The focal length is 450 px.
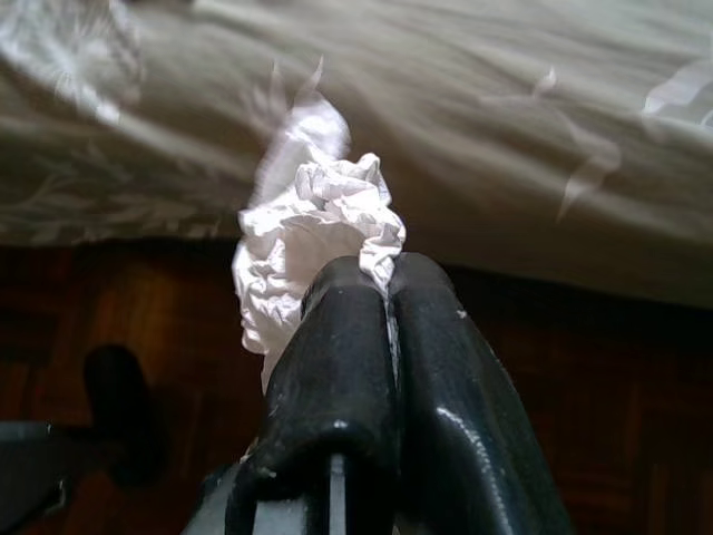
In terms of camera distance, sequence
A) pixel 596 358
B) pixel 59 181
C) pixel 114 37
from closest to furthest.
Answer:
pixel 114 37, pixel 59 181, pixel 596 358

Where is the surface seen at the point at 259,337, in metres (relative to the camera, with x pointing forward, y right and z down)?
(0.116, -0.025, 0.019)

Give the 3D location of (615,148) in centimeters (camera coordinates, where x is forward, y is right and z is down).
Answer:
(28.3, 16.6, -7.4)

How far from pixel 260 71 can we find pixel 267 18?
1.35 inches

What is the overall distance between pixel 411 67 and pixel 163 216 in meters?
0.245

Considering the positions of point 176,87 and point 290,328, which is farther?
point 176,87

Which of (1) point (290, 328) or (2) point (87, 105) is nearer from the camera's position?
(1) point (290, 328)

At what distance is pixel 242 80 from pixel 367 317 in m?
0.253

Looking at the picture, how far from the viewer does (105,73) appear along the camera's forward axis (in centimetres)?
27.3

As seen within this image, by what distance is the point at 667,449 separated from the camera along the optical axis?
2.794 ft

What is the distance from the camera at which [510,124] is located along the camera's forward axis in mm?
281

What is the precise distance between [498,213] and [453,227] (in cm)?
3.5

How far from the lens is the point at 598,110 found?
281mm

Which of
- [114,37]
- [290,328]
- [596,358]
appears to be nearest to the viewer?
[290,328]

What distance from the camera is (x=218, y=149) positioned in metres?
0.287

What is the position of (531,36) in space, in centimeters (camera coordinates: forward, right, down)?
(28.5, 11.4, -14.7)

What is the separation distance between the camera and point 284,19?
0.276 meters

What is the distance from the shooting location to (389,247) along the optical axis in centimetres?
9.3

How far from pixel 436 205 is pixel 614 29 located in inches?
6.31

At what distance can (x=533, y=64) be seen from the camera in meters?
0.282

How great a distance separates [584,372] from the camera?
84.7 cm

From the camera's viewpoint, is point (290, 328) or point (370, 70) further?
point (370, 70)

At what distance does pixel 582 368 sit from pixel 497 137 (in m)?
0.716
